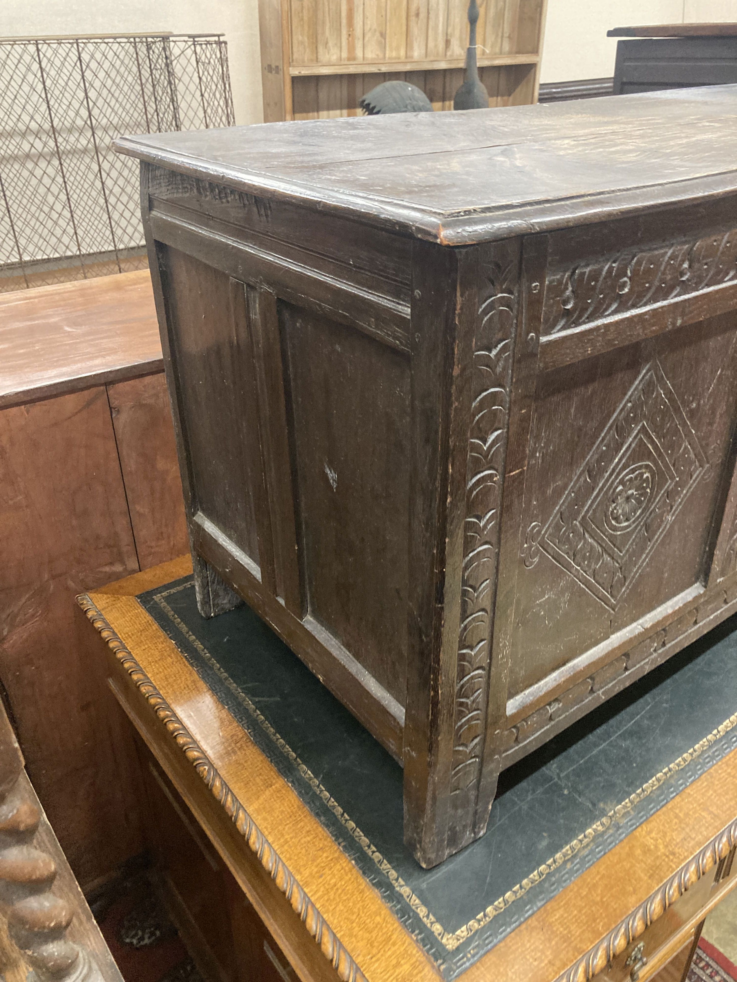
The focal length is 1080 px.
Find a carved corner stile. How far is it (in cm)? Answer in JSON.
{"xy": [485, 521], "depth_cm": 106.9}
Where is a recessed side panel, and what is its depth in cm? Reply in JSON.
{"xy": [353, 484], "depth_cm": 119.3}
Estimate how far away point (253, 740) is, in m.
1.438
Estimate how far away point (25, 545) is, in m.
1.684
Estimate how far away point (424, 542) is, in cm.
107.4
